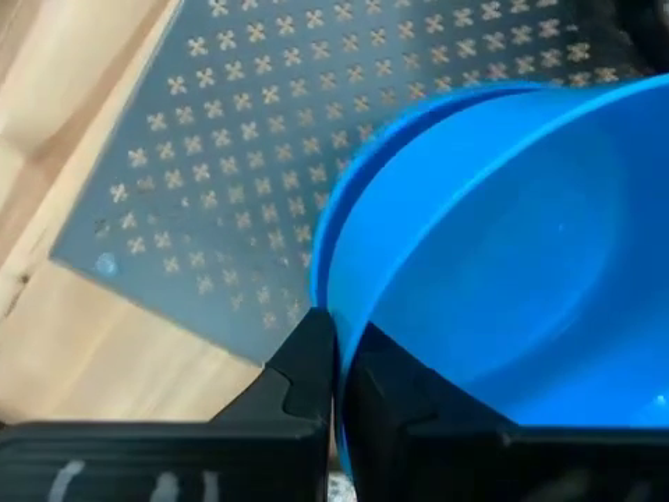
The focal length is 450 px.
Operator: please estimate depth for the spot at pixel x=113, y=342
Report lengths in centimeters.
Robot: 32.9 cm
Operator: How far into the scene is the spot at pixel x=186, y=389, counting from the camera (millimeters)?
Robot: 349 mm
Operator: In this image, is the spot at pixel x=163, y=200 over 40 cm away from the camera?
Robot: Nope
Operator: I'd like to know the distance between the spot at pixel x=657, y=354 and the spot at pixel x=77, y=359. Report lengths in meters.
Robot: 0.350 m
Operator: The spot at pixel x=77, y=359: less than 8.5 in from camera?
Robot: Nope
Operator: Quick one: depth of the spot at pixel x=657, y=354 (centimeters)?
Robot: 14.0 cm
